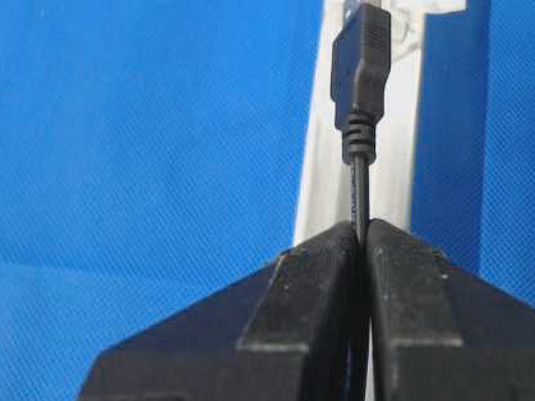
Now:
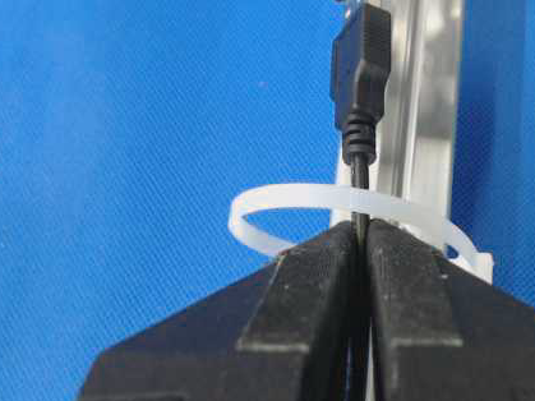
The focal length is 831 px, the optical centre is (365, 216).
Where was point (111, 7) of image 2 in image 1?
out of view
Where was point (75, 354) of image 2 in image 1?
[110, 99]
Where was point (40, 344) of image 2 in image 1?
[79, 91]
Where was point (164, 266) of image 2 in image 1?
[185, 31]
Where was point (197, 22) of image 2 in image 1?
out of view
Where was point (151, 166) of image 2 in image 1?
out of view
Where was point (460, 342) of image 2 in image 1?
on the gripper
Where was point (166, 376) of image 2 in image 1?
on the gripper
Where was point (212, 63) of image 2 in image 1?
out of view
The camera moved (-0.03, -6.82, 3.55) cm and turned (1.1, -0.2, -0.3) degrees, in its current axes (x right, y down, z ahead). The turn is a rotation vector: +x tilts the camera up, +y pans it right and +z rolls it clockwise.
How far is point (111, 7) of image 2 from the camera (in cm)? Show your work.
Same point in image 1: out of view, so can't triangulate
Depth by eye: about 26.2 cm
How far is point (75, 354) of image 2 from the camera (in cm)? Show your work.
Same point in image 1: (110, 99)
Lens distortion: small
Corrected for the turn = (110, 99) rotated by (-1.1, 0.2, 0.3) degrees = (114, 114)
Shift in y = 114 - 354 = -240 px
Pixels from centre = 114 - 216 = -102 px
Depth = (focal length * move down - pixels from centre * move ahead) / shift = (831 * (-6.82) - (-102) * 3.55) / (-240) = (-5667.42 - (-362.1)) / (-240) = -5305.32 / (-240) = 22.1 cm
